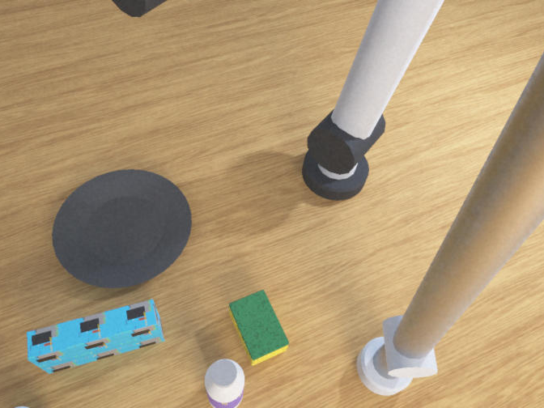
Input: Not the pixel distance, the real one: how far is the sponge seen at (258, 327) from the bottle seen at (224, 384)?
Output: Around 141 mm.
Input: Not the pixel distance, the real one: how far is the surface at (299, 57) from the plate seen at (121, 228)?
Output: Around 568 mm.
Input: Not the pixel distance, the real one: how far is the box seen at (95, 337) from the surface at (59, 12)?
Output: Around 837 mm.
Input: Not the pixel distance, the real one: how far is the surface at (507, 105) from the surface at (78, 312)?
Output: Around 949 mm.
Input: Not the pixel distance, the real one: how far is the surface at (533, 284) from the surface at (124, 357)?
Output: Around 671 mm.
